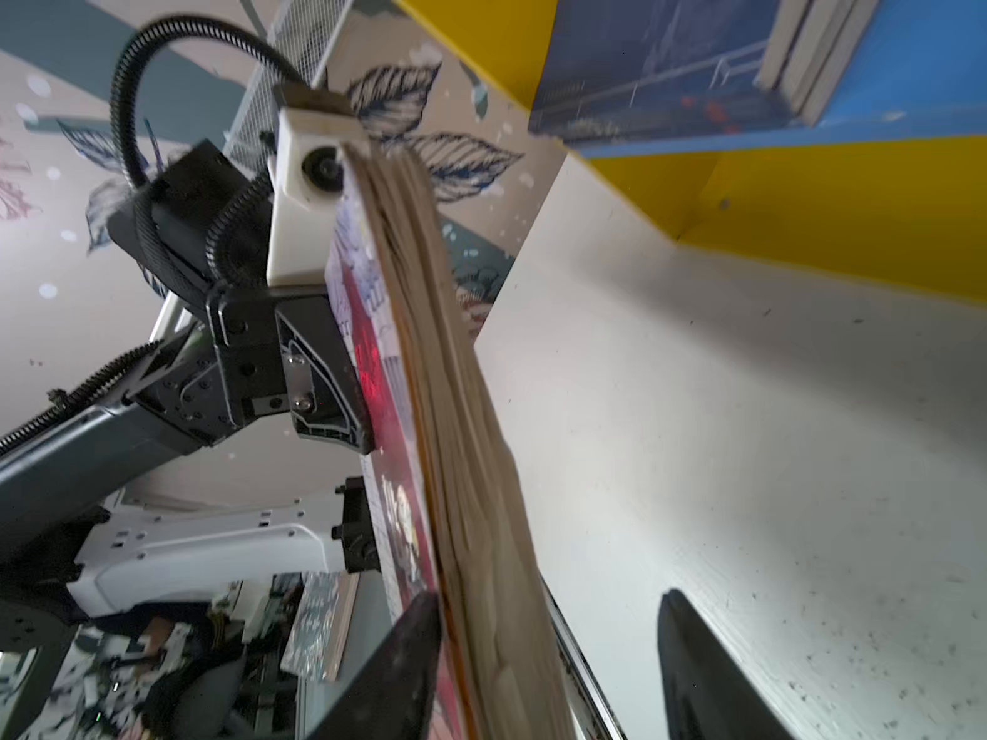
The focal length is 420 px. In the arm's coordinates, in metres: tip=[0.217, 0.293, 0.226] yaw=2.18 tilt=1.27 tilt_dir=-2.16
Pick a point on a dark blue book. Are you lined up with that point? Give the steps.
Dark blue book: at (653, 66)
Where the gripper would land if lowered vertically: (544, 610)
Gap right in the picture ≈ 0.053 m
Gap up in the picture ≈ 0.198 m
Picture right, in the arm's axes = (cos(yaw), sin(yaw)) = (cos(2.18), sin(2.18)) = (-0.572, 0.820)
Picture up, in the arm's axes = (-sin(yaw), cos(yaw)) = (-0.820, -0.572)
Move = gap right × picture right + gap up × picture up = 0.053 × (-0.572, 0.820) + 0.198 × (-0.820, -0.572) = (-0.193, -0.070) m
New position = tip + move = (0.217, 0.293) + (-0.193, -0.070) = (0.024, 0.223) m
Length of the move = √((-0.193)² + (-0.070)²) = 0.205 m
Lined up (within 0.02 m)? 0.205 ≥ 0.02, so no
